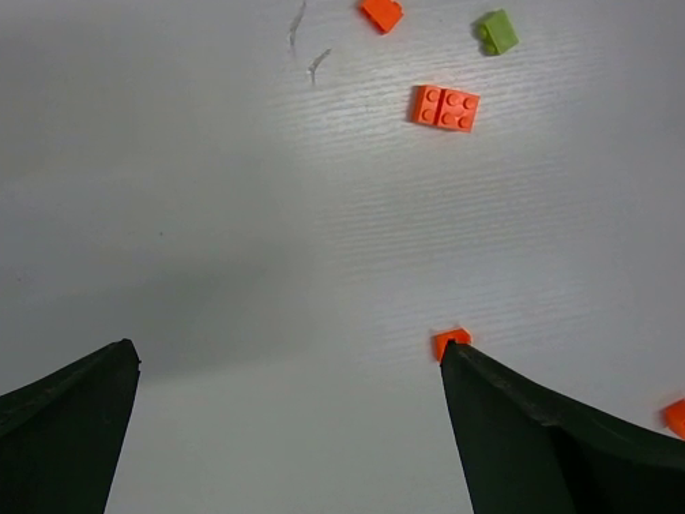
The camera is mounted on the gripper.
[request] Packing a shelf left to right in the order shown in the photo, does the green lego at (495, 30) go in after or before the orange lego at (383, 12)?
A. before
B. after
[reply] B.
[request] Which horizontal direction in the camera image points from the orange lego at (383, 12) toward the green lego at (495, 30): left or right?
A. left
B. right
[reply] B.
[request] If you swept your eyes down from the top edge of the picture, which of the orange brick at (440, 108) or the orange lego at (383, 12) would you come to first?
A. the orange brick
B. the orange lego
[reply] B.
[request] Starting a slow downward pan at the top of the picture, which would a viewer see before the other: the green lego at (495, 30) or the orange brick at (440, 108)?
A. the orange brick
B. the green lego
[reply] B.
